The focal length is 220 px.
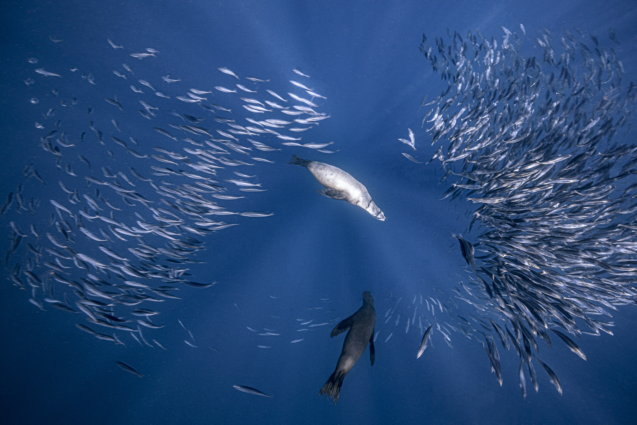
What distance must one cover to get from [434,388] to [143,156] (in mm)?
20260

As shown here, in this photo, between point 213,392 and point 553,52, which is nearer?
point 553,52

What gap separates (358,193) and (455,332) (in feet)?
46.0

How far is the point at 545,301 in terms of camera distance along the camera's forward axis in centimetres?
387

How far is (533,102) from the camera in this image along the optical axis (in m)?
4.54

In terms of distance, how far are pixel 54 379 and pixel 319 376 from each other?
17683mm

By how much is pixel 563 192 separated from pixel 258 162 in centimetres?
788

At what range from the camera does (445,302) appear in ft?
40.7

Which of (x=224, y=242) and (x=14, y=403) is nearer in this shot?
(x=224, y=242)

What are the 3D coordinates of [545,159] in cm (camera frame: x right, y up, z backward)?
(407, 95, -398)

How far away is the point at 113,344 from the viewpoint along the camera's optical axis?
16500 millimetres

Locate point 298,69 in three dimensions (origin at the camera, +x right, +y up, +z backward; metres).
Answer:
(-0.58, 4.15, -6.46)

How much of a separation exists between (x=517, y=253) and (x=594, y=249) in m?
1.24

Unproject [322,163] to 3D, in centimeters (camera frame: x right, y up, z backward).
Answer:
(9, 119, -543)

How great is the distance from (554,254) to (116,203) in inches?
561

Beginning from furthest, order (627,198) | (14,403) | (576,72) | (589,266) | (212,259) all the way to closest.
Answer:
(14,403)
(212,259)
(576,72)
(589,266)
(627,198)

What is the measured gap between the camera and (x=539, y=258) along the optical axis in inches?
149

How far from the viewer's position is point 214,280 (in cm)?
1250

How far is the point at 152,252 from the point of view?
207 inches

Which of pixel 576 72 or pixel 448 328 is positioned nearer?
pixel 576 72

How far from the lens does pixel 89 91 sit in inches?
289

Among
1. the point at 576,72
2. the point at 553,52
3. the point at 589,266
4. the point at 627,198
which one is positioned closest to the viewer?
the point at 627,198

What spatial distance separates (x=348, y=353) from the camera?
331 cm
